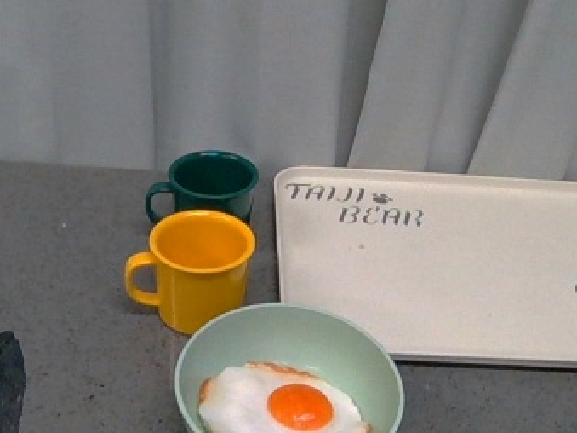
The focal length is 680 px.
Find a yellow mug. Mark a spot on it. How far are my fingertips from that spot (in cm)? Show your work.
Where the fingertips would meet: at (308, 357), depth ≈ 10.2 cm
Yellow mug: at (199, 253), depth ≈ 53.0 cm
Ahead = object depth − fingertip depth = 53.0 − 10.2 = 42.8 cm
Right of the fingertips ≈ -4.1 cm
Down from the fingertips ≈ -0.3 cm
Straight-line distance = √(ahead² + right² + down²) = √(42.8² + (-4.1)² + (-0.3)²) = 43.0 cm
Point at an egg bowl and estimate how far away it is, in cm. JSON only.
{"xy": [305, 338], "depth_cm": 46.0}
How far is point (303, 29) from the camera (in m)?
0.63
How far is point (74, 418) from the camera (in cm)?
44.0
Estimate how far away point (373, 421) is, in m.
0.42
